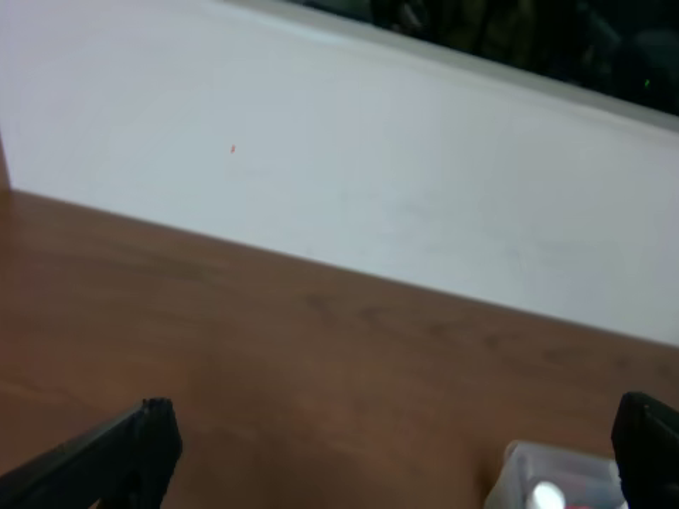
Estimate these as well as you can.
Q1. From where this photo was taken, how far away is point (217,460) (m)? Answer in JSON.
A1. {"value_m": 0.495}

Q2. Point (219,217) is how far from the camera (m)? Answer in JSON.
A2. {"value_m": 0.784}

Q3. Distance from point (219,217) to point (28,306) (m)? Answer in JSON.
A3. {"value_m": 0.285}

Q4. What's the camera's distance to point (623,222) (m)? Answer in JSON.
A4. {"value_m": 0.683}

